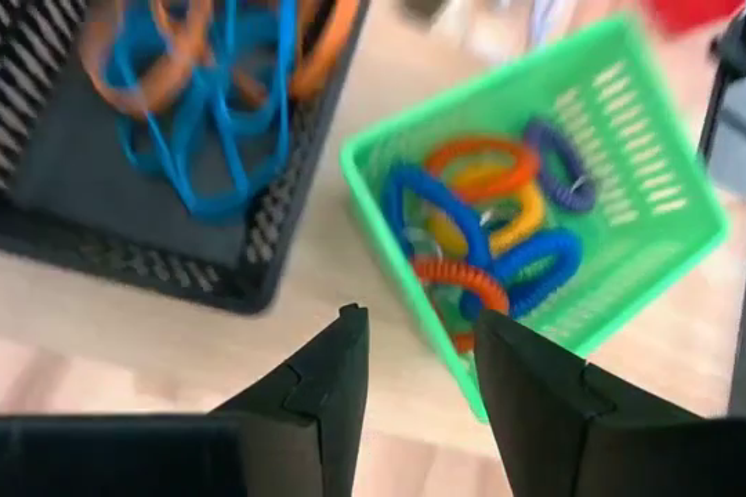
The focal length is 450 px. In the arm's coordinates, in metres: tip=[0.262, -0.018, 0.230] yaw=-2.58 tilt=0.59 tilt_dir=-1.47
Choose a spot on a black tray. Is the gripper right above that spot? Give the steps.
Black tray: at (46, 199)
Spot straight below the gripper: (340, 331)
Error right in the image ≈ -0.127 m
Error up in the image ≈ 0.054 m
Image right, in the arm's axes = (cos(yaw), sin(yaw)) = (cos(-2.58), sin(-2.58)) = (-0.846, -0.533)
Image up, in the arm's axes = (-sin(yaw), cos(yaw)) = (0.533, -0.846)
Move = error right × image right + error up × image up = -0.127 × (-0.846, -0.533) + 0.054 × (0.533, -0.846) = (0.136, 0.022) m
New position = tip + move = (0.262, -0.018) + (0.136, 0.022) = (0.398, 0.004) m
Distance to move = √(0.136² + 0.022²) = 0.138 m
Lined up (within 0.02 m)? 0.138 ≥ 0.02, so no
